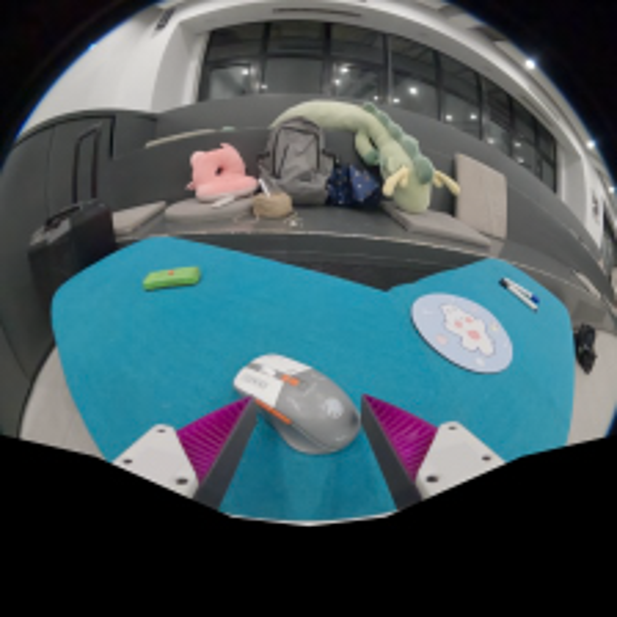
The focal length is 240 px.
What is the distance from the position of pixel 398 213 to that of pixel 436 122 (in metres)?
1.321

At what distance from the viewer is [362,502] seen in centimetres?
13.9

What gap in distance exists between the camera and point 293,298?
1.249 feet

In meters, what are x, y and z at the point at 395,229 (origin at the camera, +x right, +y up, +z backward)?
(0.320, 0.288, -0.823)

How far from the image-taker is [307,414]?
0.591ft

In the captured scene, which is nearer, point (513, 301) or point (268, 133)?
point (513, 301)

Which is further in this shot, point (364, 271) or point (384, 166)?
point (384, 166)

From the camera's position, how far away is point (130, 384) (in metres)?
0.208

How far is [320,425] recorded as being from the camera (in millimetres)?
177

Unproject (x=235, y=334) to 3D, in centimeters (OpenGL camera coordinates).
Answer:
(-9.4, -3.5, -29.9)

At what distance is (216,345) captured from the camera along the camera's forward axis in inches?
10.99

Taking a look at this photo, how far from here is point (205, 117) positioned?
1.218m

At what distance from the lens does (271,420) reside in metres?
0.196

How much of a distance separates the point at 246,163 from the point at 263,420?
3.982 feet

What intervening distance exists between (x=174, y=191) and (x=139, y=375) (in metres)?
1.229

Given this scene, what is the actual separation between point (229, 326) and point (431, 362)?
10.56 inches

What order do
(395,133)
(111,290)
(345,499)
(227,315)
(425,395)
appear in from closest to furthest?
1. (345,499)
2. (425,395)
3. (227,315)
4. (111,290)
5. (395,133)

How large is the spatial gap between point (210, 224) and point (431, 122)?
6.109 feet

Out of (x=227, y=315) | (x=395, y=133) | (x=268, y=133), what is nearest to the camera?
(x=227, y=315)

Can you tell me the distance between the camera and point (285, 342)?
29.4 centimetres

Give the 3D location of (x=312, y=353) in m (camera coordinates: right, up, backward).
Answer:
(0.005, -0.055, -0.281)

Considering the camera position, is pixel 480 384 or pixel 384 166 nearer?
pixel 480 384

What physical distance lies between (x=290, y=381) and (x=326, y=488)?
101 millimetres
